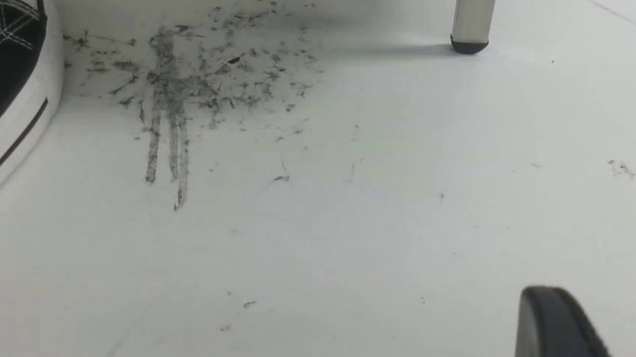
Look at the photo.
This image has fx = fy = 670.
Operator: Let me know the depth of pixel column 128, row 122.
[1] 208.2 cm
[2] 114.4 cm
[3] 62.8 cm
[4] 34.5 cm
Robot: 4
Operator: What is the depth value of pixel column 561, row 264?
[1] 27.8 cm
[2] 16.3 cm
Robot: 1
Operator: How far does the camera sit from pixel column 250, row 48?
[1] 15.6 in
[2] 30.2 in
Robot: 1
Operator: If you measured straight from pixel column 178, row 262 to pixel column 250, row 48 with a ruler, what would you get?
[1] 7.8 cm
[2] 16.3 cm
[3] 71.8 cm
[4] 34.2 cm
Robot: 2
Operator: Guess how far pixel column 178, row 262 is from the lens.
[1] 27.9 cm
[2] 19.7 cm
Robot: 1
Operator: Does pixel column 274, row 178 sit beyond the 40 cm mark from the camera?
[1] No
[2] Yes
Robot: 1
